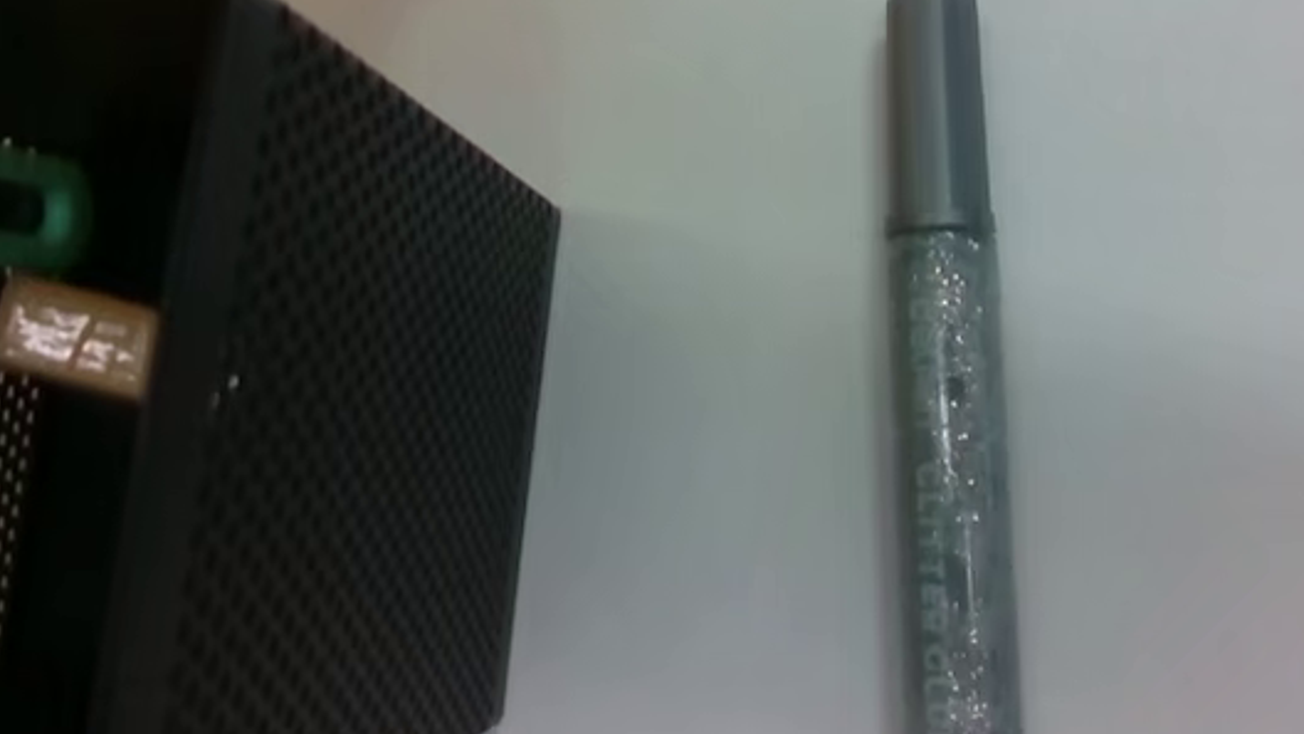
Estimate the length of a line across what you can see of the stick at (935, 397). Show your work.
Actual size ≈ 1.3 cm
Edge pixels: (897, 400), (1001, 394)
Size in pixels = √((1001 - 897)² + (400 - 394)²) = 104 px
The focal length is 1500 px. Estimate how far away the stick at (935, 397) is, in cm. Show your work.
Depth = focal length · actual size / size in pixels = 1500 · 1.3 / 104 = 18.8 cm
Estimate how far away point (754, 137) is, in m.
0.207
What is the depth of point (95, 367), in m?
0.190
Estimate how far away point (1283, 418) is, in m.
0.188
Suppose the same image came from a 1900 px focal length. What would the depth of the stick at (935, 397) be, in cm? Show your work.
Depth = focal length · actual size / size in pixels = 1900 · 1.3 / 104 = 23.8 cm
